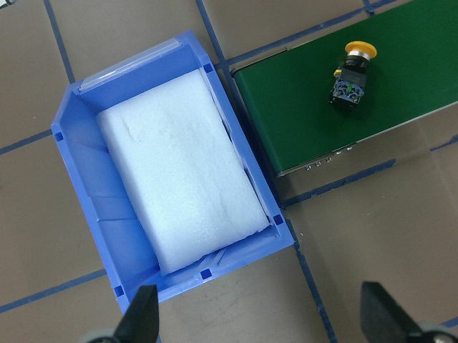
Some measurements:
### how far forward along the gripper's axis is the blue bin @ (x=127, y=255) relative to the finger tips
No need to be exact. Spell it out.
Two hundred thirty-four millimetres

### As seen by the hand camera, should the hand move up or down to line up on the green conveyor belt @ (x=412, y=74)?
Up

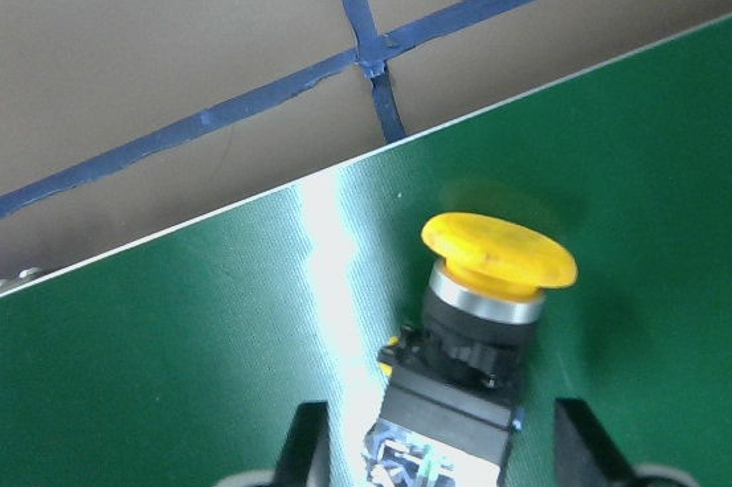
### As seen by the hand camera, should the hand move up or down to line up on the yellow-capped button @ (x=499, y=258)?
Up

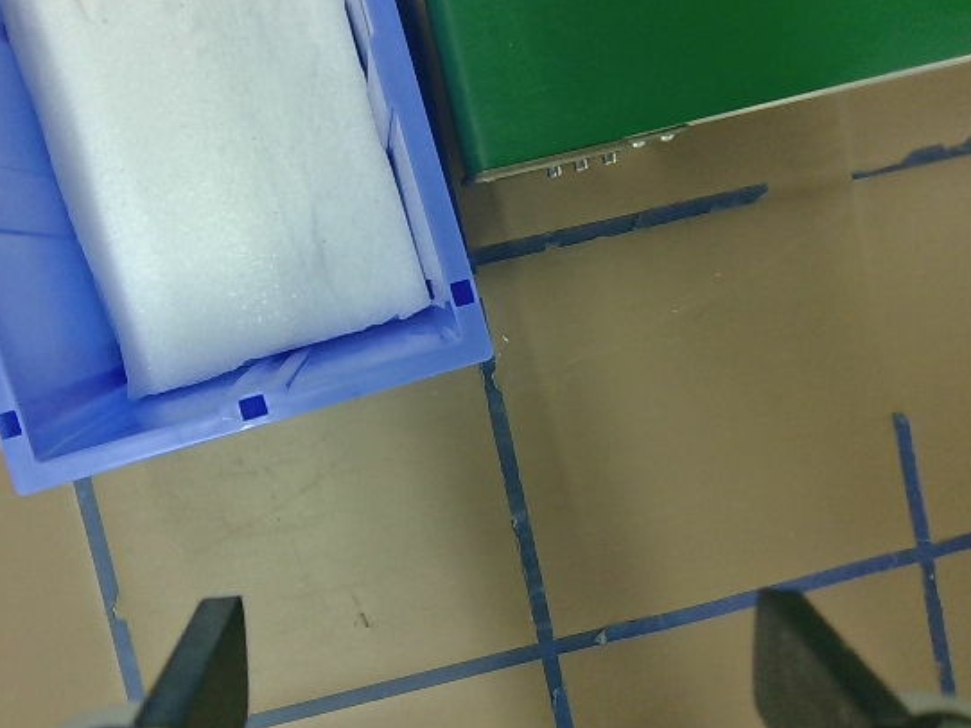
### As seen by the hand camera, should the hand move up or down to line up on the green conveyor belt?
Up

